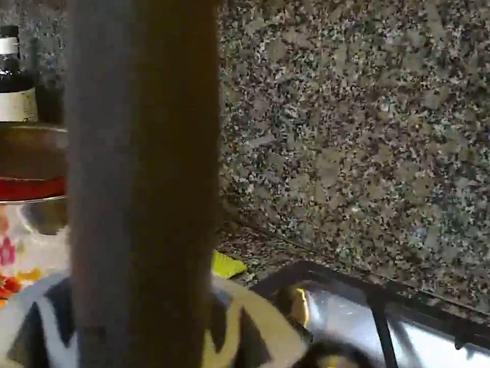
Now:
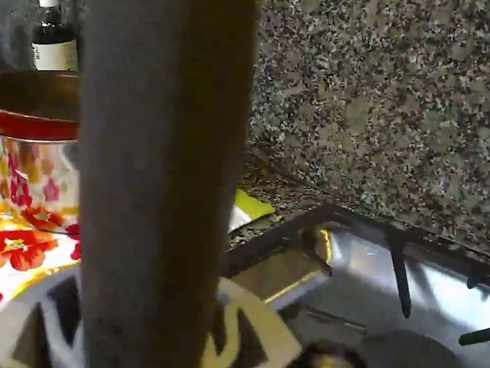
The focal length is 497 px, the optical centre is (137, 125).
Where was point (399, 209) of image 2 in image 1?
[375, 263]
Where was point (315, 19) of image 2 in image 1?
[282, 68]
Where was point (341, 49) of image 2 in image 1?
[310, 98]
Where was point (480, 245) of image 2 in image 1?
[461, 298]
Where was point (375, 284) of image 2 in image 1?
[357, 348]
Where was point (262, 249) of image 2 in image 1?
hidden
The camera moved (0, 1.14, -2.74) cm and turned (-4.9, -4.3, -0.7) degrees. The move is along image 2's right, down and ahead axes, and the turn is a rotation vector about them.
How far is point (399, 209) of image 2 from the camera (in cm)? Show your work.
Match in image 1: (375, 263)
Lens distortion: too large to triangulate
Estimated depth: about 46.8 cm
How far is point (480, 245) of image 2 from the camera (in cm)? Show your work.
Match in image 1: (461, 298)
Lens distortion: too large to triangulate
Estimated depth: about 40.8 cm
